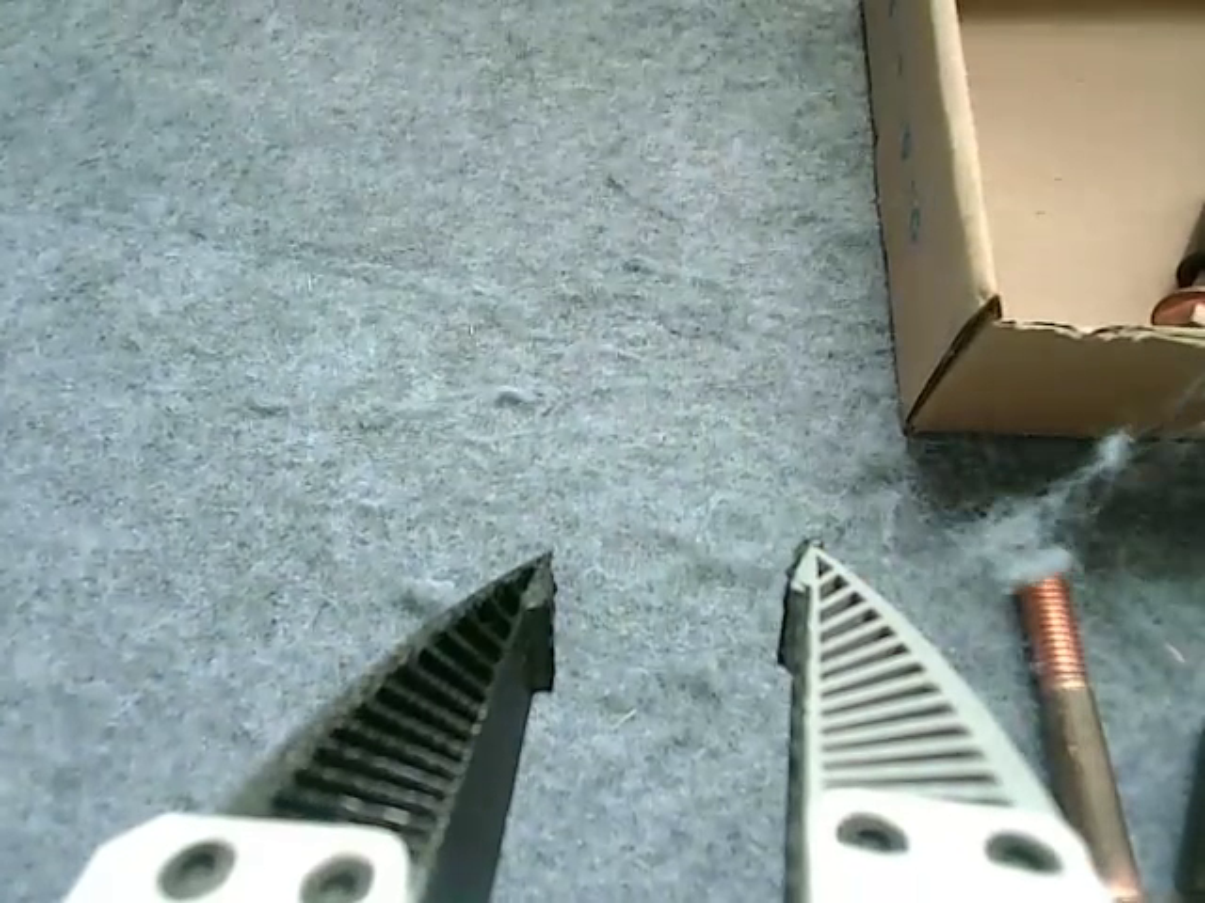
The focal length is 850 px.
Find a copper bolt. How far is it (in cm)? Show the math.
Position in the image: (1077, 751)
Edge pixels: (1048, 751), (1104, 737)
Size in the image = √((1104 − 1048)² + (751 − 737)²) = 58 px
Actual size ≈ 1.0 cm
Distance from the camera = focal length × actual size ÷ size in the image = 850 × 1.0 ÷ 58 = 14.7 cm
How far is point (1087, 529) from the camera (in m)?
0.184
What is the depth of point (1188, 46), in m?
0.237
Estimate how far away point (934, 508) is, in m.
0.188
